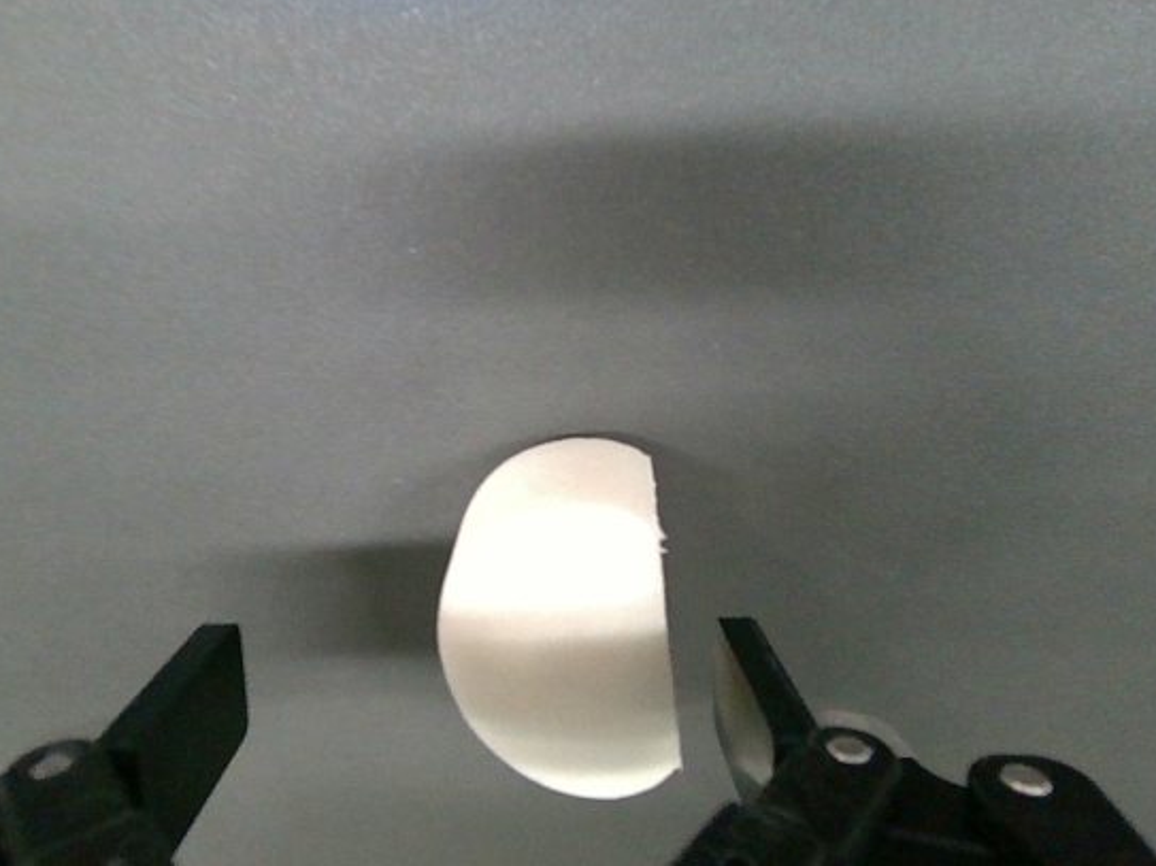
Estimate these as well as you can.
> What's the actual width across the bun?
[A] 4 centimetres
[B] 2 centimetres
[A]
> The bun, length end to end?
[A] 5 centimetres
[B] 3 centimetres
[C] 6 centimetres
[C]
